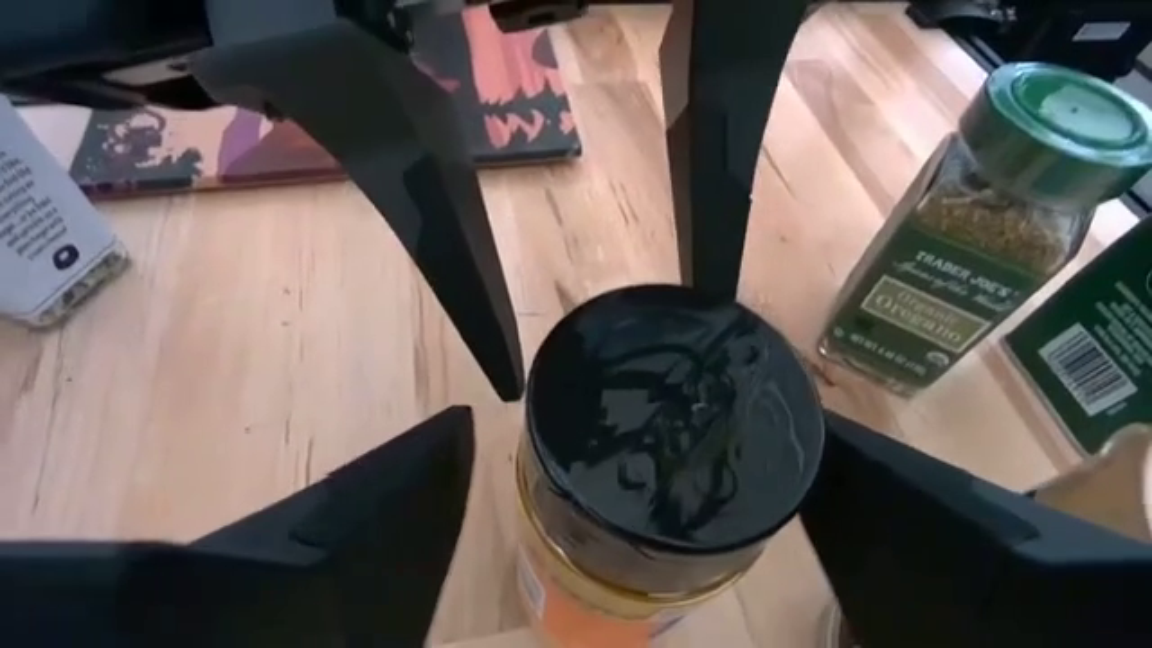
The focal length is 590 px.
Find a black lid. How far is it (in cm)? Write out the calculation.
Position in the image: (677, 416)
Edges: (530, 375), (817, 463)
Span in pixels = √((817 − 530)² + (463 − 375)²) = 300 px
Actual span ≈ 3.9 cm
Distance = focal length × actual span ÷ span in pixels = 590 × 3.9 ÷ 300 = 7.7 cm
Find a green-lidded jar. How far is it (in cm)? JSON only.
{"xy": [1046, 152], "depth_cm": 14.1}
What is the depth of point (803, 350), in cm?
22.9
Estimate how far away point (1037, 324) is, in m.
0.224
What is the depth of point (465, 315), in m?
0.114
